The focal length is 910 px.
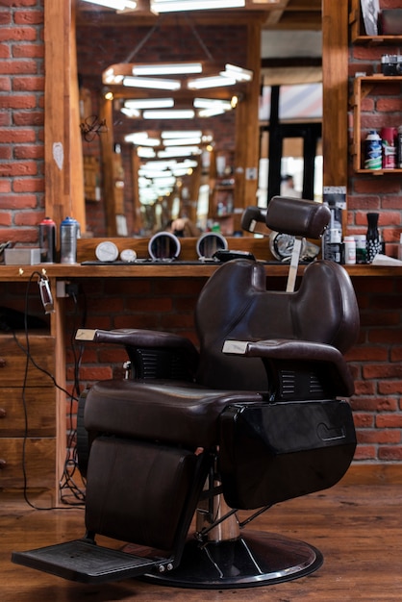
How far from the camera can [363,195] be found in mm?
3850

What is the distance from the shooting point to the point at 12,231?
3811mm

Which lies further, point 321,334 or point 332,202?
point 332,202

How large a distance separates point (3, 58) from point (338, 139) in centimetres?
144

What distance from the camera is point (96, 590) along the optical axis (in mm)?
2547

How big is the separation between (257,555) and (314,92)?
2012mm

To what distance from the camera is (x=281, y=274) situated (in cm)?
351

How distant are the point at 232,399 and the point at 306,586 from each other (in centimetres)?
59

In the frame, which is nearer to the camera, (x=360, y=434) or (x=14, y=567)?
(x=14, y=567)

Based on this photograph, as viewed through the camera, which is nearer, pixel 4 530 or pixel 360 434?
pixel 4 530

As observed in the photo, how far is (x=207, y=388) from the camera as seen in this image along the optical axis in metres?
2.97

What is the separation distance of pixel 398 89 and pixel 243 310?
4.54 feet

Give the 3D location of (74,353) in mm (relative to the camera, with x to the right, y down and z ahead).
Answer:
(-537, 223, 3844)

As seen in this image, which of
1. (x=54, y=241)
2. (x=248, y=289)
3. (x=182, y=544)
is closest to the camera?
(x=182, y=544)

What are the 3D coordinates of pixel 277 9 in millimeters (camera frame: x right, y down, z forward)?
(328, -1251, 3879)

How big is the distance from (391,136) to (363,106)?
0.62 feet

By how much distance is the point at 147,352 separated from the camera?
2.91 metres

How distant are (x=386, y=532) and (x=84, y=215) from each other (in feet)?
6.02

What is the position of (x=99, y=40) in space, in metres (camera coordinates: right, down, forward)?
(-0.44, -1.12, 3.89)

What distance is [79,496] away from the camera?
3.61 meters

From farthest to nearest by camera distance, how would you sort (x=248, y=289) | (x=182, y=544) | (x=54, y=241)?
(x=54, y=241)
(x=248, y=289)
(x=182, y=544)

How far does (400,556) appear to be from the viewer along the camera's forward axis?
2.83 metres

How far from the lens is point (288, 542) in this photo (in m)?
2.92
